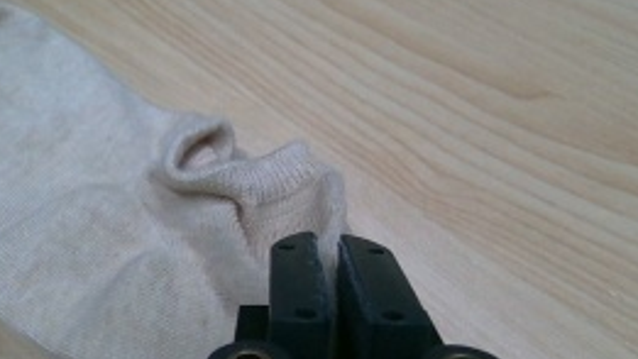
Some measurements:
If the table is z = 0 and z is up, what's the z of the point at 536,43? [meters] 0.00 m.
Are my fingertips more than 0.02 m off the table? Yes.
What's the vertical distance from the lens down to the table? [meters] 0.13 m.
